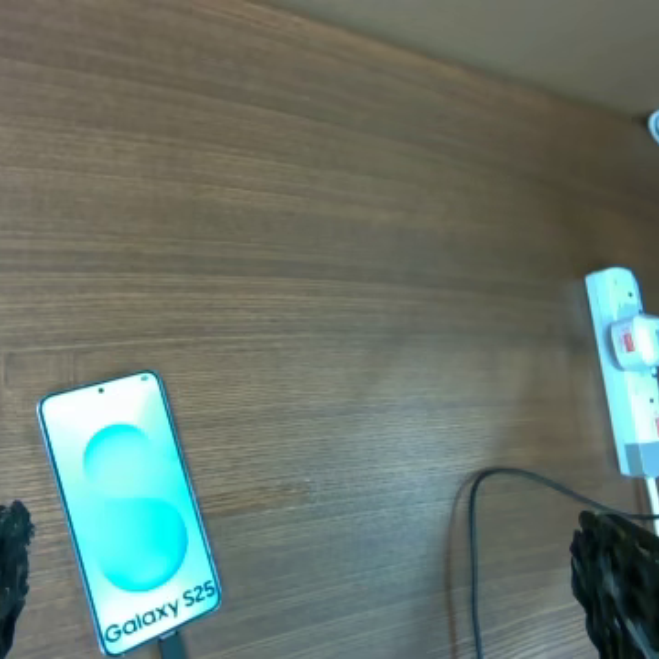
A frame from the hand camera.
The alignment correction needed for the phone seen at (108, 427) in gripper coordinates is 11.4 cm to the left and 12.5 cm down.
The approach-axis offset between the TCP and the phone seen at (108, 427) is 20.6 cm.
